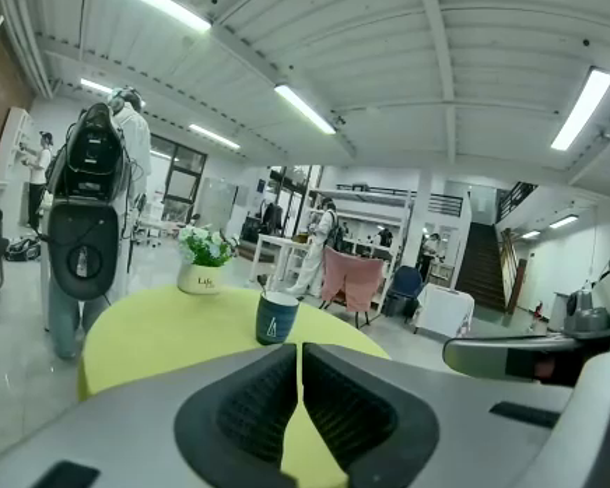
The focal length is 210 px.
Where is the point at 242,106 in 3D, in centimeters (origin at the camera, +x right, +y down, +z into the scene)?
(-113.9, -255.3, 343.3)

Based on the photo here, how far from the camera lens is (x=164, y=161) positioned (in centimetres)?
416.3

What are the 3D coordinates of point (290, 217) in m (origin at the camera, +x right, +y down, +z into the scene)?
(-0.346, -0.630, 4.955)

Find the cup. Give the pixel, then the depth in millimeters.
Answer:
[274,319], 378 millimeters

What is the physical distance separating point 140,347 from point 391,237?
376.4cm

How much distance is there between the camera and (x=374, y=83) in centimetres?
226.5

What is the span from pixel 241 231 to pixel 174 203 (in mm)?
1711

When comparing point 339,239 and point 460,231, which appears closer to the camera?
point 339,239

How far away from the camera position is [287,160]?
492.2cm

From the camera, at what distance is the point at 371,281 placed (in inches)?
83.67

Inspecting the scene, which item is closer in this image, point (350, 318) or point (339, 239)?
point (350, 318)

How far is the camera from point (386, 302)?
3239 millimetres

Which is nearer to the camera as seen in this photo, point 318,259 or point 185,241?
point 185,241

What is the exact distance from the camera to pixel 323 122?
2848mm

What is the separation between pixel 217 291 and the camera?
571mm

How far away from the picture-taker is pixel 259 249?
10.799 ft

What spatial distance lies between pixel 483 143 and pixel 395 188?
6.409ft

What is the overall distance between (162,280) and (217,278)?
239.9 cm
